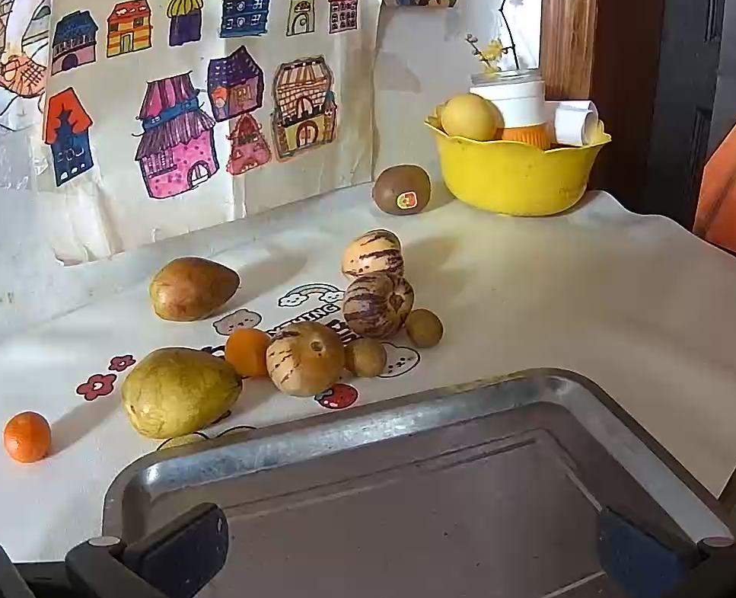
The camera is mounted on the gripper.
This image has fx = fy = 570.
How far do you reckon the bench at (558, 304) is from point (692, 458) in inches?
Answer: 7.6
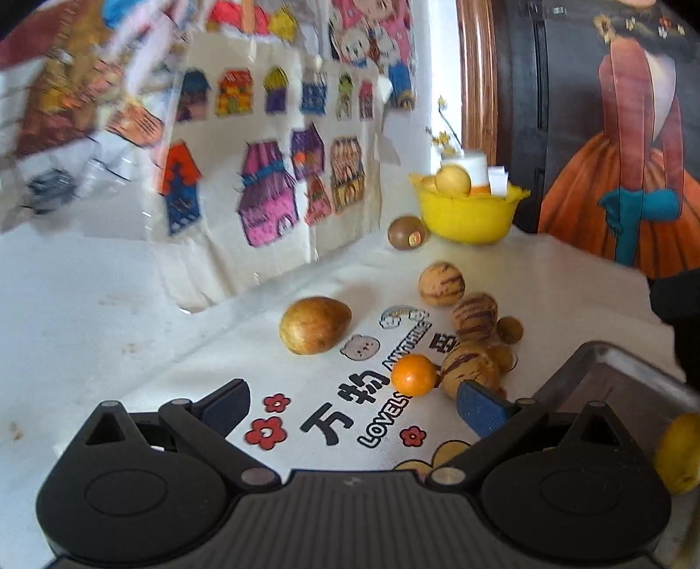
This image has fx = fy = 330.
How far do you reckon point (150, 139) is from the brown oval fruit at (315, 325) in inches?
Answer: 8.5
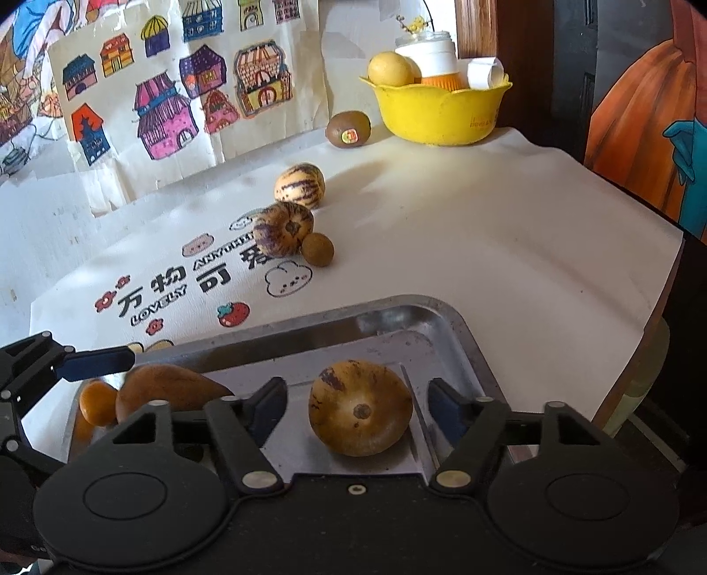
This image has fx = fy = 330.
How far do you reckon point (390, 200) is from the white printed tablecloth at (464, 230) in inches?
Answer: 3.5
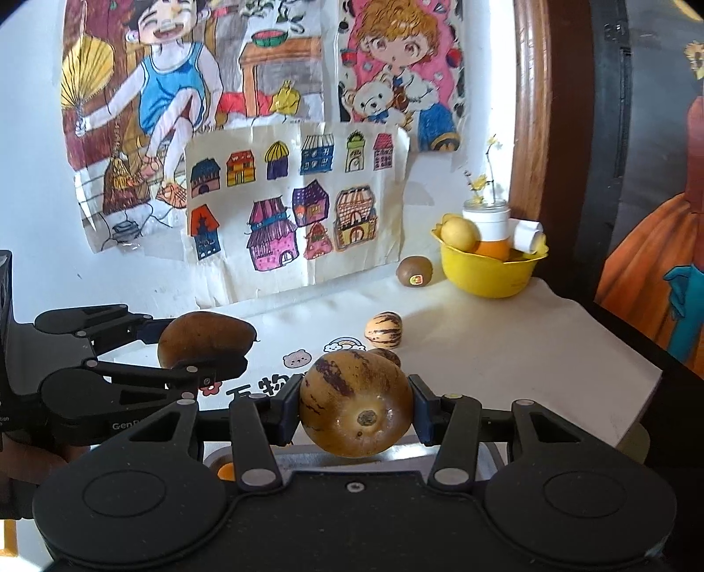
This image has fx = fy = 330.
How far do you reckon the yellow purple-striped melon at (355, 403) is from the kiwi at (415, 273) in inches?
Answer: 18.9
